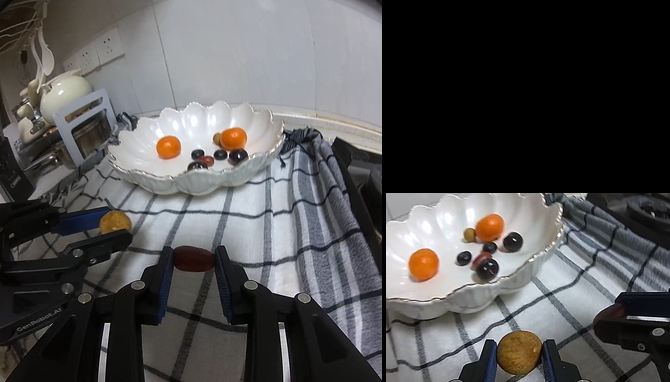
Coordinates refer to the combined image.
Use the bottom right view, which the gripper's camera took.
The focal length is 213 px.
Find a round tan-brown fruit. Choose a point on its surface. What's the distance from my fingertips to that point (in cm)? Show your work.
Where the fingertips would meet: at (518, 346), depth ≈ 13.1 cm
Round tan-brown fruit: at (519, 357), depth ≈ 10.8 cm
Forward = object depth - fingertip depth = 10.8 - 13.1 = -2.3 cm
Right of the fingertips ≈ 0.0 cm
Down from the fingertips ≈ 0.0 cm
Straight-line distance = √(forward² + right² + down²) = √((-2.3)² + 0.0² + 0.0²) = 2.3 cm
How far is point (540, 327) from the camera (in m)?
0.211
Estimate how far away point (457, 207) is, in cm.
35.9
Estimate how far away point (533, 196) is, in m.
0.308
